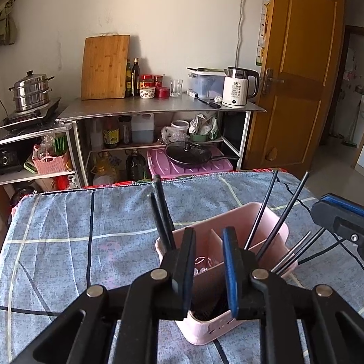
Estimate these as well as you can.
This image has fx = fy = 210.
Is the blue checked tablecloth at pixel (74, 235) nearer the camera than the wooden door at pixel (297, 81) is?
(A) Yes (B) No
A

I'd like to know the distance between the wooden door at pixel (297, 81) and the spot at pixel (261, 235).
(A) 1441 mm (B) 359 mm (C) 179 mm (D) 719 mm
A

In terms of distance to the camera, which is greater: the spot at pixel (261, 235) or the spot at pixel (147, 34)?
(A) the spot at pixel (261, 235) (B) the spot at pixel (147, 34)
B

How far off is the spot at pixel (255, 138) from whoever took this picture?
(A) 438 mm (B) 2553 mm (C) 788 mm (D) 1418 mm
D

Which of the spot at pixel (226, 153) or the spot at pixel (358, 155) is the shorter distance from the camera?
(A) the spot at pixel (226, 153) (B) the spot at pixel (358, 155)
A

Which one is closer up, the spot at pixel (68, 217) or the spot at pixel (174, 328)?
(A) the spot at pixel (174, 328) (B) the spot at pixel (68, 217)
A

